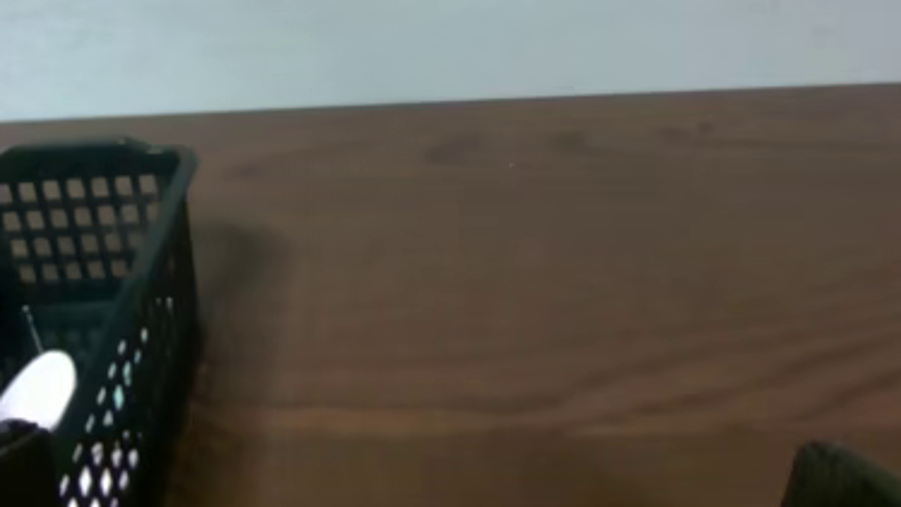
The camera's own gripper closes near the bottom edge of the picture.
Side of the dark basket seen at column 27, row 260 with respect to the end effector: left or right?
Left.
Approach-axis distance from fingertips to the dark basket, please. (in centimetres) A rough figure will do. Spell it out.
Twenty-eight centimetres.
